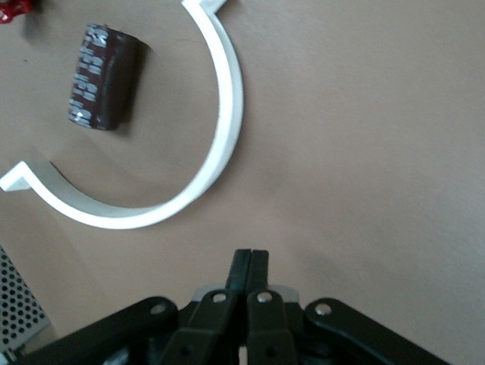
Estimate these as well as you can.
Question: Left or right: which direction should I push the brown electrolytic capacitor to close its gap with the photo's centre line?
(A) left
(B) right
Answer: B

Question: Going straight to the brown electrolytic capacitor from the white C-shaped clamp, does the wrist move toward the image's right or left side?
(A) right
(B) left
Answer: B

